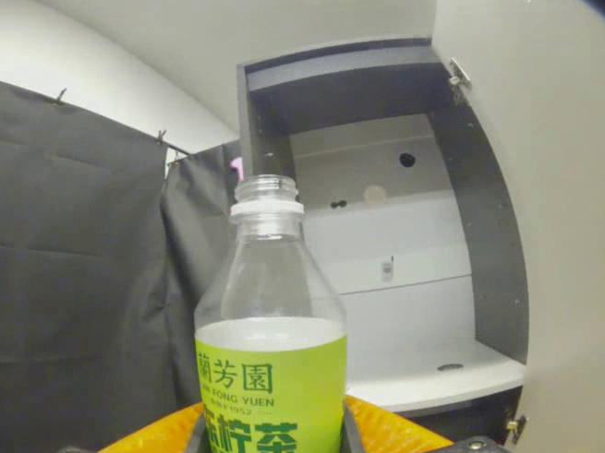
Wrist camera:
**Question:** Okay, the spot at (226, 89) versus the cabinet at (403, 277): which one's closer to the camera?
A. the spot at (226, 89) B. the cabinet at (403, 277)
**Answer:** B.

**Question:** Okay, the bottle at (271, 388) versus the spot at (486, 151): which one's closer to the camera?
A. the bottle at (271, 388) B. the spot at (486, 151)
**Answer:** A.

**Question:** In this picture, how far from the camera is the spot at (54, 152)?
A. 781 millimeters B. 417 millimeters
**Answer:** A.

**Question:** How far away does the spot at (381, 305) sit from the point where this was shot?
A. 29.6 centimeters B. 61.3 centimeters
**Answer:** B.

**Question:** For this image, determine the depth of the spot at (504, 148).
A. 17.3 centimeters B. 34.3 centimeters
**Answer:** B.

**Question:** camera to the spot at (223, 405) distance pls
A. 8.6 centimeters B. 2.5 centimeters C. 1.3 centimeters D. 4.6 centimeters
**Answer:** A.

